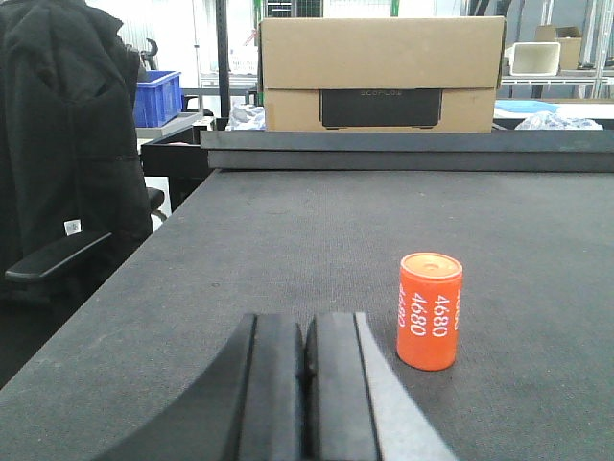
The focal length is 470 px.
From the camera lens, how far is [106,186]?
0.94 m

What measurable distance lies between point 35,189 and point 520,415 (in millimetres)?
874

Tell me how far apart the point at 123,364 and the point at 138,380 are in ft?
0.09

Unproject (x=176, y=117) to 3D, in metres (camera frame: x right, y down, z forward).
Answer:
(-0.383, -0.293, 1.523)

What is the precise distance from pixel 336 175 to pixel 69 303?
56.4 cm

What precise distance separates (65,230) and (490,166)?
0.84 metres

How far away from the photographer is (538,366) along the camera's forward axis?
1.180 ft

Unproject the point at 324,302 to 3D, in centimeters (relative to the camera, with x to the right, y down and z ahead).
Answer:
(2.8, 9.0, 45.8)

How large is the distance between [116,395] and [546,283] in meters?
0.41

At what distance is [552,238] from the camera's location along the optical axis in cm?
60.4

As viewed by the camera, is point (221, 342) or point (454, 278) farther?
point (221, 342)

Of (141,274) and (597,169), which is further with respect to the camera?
(597,169)

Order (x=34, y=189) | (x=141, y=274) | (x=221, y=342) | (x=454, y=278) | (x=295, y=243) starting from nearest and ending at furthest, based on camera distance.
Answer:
(x=454, y=278)
(x=221, y=342)
(x=141, y=274)
(x=295, y=243)
(x=34, y=189)

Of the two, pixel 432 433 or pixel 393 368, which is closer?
pixel 432 433

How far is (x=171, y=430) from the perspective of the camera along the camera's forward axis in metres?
0.07

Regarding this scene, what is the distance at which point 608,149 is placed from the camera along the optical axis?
968 mm

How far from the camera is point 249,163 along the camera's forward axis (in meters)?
0.92

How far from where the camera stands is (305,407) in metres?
0.08

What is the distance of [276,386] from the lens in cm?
8.2

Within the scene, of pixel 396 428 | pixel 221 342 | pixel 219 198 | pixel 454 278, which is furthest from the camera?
pixel 219 198

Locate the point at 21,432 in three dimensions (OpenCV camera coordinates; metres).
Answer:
(-0.171, 0.140, 0.297)

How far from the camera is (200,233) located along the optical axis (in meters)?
0.63

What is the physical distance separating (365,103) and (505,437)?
2.236ft
